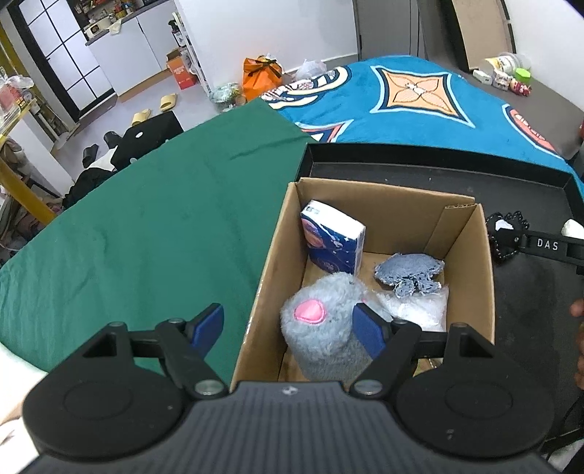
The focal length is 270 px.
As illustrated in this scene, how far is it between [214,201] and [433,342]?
1.119ft

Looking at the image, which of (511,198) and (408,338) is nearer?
(408,338)

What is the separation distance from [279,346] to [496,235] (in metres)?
0.258

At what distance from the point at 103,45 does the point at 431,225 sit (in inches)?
105.44

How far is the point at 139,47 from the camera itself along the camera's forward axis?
1.619 meters

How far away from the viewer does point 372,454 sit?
0.038 m

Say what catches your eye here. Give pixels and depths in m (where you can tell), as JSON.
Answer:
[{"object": "cardboard box", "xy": [471, 255], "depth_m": 0.172}, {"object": "blue tissue pack", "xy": [332, 241], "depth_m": 0.211}, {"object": "denim turtle", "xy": [409, 272], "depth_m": 0.216}, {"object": "green cloth", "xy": [146, 226], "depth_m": 0.380}, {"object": "clear plastic bag", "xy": [420, 310]}]

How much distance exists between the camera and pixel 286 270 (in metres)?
0.208

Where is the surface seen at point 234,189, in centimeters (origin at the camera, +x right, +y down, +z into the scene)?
(-7.6, -7.6, 37.5)

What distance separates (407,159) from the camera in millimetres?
316

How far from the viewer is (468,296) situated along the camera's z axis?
0.552 ft

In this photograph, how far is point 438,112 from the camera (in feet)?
1.227

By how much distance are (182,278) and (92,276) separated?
0.633 ft

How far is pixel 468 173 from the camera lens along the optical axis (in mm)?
295

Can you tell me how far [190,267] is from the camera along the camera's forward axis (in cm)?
32.3

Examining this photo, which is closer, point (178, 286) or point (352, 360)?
point (352, 360)

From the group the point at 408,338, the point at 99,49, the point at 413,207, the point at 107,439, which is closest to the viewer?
the point at 107,439

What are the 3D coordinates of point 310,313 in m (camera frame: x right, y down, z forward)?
(0.013, 0.043, 0.164)
